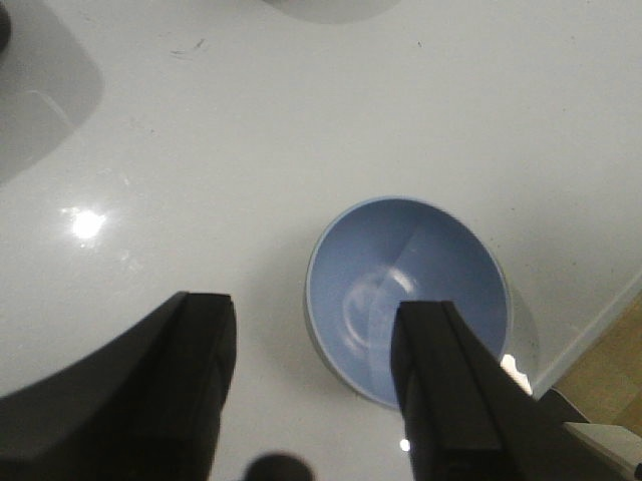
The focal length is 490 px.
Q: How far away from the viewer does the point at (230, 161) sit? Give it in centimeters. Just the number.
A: 40.2
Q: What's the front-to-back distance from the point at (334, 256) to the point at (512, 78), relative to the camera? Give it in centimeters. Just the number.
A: 8.6
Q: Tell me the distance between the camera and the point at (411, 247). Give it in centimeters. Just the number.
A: 35.3
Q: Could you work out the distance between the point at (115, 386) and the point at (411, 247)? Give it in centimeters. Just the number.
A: 29.3
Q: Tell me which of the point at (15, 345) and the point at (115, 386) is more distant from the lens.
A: point at (15, 345)
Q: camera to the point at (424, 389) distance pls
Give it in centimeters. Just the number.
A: 8.6
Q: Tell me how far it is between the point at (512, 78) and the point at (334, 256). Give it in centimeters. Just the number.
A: 23.1
